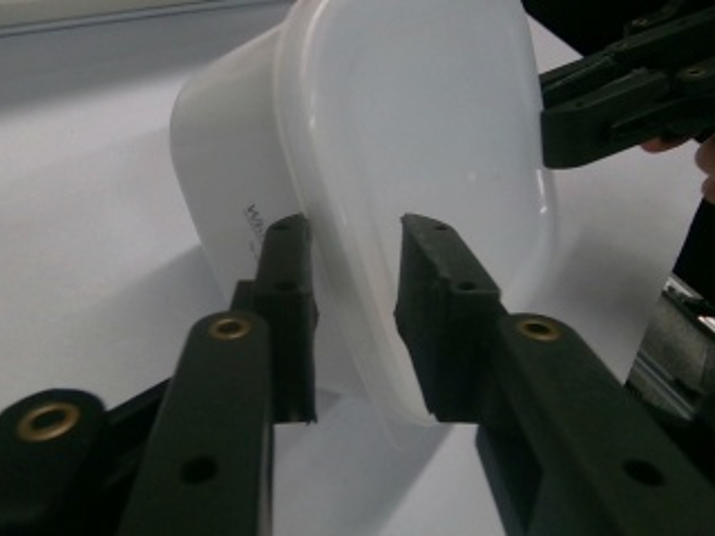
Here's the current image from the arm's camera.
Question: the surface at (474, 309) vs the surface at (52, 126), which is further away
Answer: surface at (52, 126)

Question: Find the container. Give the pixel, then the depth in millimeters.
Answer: (387, 182), 124 mm

